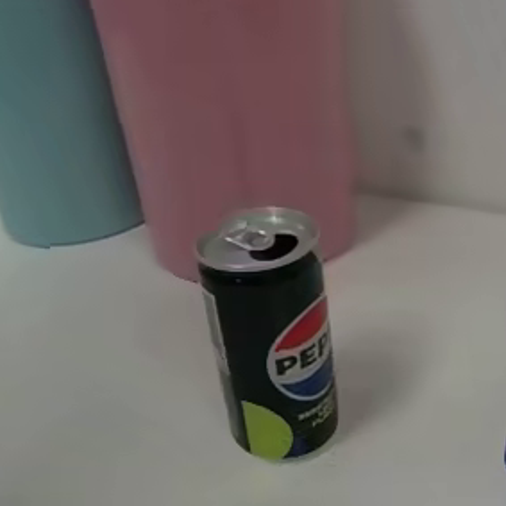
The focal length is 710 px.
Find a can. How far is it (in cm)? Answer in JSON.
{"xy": [263, 292], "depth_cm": 27.3}
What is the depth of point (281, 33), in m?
0.39
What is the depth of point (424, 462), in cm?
30.5
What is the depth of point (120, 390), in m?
0.38
